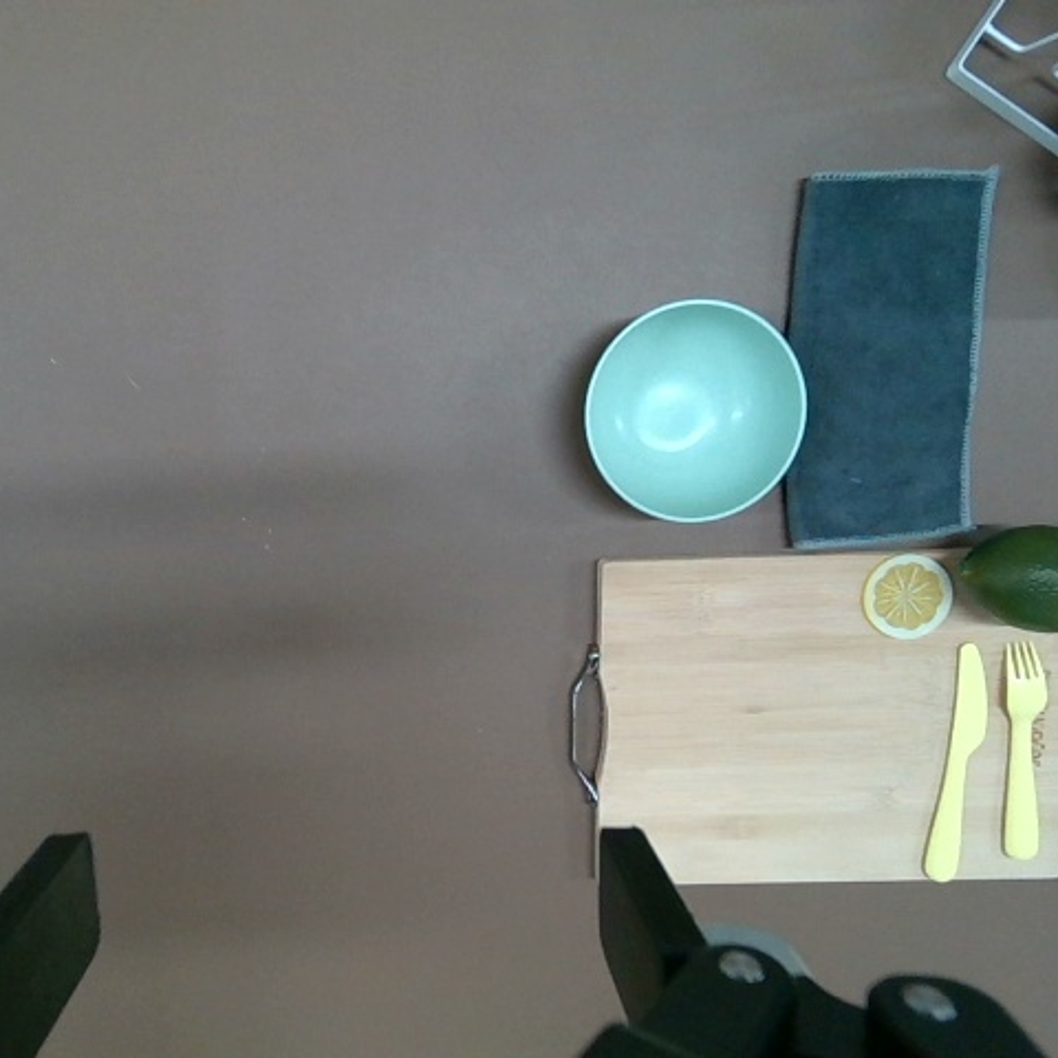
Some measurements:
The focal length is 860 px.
the lemon slice at (909, 594) distance from lens = 22.3 in
grip width for the lemon slice at (909, 594) = 2.3 in
camera depth of the yellow knife = 22.8 in
